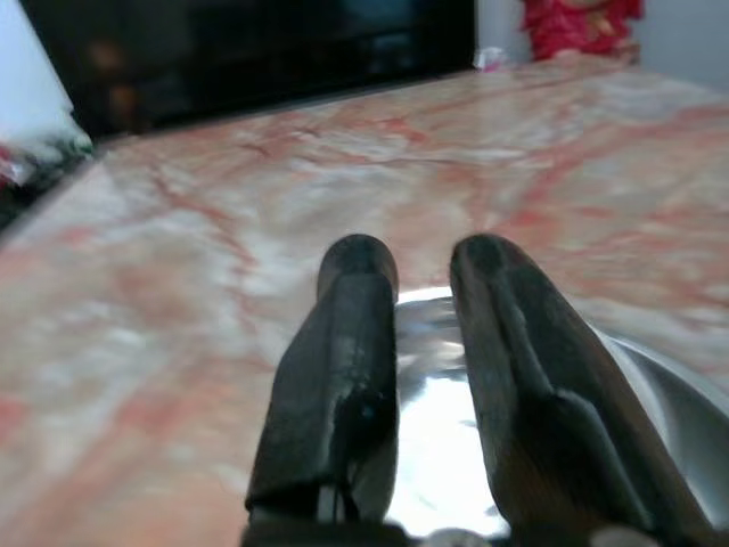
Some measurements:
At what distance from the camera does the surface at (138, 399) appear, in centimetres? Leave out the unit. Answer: 28.4
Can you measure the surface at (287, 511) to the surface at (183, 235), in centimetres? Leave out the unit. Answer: 44.7
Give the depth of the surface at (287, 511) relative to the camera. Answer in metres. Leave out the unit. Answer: 0.062
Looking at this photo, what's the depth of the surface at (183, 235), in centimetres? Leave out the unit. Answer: 46.8
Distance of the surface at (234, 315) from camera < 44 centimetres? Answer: Yep.
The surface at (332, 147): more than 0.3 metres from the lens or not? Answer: Yep.
